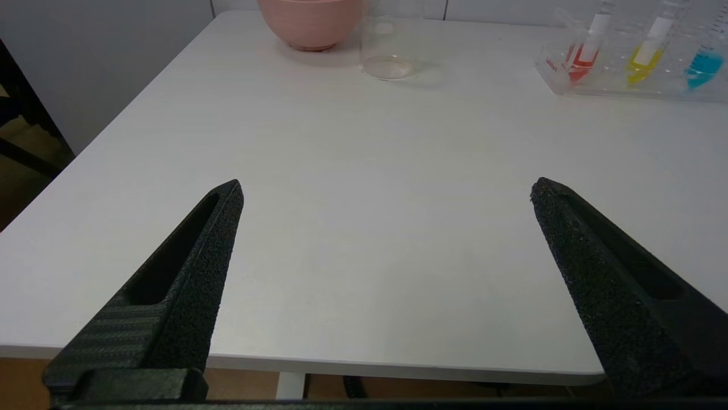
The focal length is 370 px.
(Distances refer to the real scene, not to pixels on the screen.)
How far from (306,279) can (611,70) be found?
44.3 cm

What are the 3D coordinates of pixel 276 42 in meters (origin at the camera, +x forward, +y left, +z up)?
(0.532, 0.123, 0.232)

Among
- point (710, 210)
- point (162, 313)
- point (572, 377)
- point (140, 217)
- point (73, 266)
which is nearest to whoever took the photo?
point (162, 313)

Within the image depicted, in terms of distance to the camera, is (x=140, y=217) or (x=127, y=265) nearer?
(x=127, y=265)

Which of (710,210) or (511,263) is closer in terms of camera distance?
(511,263)

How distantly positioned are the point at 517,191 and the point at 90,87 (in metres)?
0.858

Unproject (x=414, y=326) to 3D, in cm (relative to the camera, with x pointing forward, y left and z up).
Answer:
(22.5, -3.3, -7.6)

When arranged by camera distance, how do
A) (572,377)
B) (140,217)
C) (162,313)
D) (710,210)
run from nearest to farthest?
1. (162,313)
2. (572,377)
3. (140,217)
4. (710,210)

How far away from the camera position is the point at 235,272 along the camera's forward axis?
0.815 ft

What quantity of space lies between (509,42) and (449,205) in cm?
38.4

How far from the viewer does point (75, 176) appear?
1.028 feet

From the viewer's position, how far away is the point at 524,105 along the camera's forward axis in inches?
16.73

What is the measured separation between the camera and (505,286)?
0.249m

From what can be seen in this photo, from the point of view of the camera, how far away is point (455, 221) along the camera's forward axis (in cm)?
29.0

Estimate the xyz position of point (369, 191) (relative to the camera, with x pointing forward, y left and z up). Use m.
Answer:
(0.312, -0.008, 0.009)

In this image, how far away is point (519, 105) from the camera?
1.393 feet

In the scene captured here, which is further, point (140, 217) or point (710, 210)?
point (710, 210)

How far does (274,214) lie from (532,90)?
356mm

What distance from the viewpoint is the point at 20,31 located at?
26.56 inches

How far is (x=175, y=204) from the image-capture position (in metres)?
0.294

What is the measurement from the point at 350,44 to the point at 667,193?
420 millimetres

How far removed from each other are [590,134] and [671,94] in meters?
0.163

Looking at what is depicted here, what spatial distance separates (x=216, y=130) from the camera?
14.57 inches
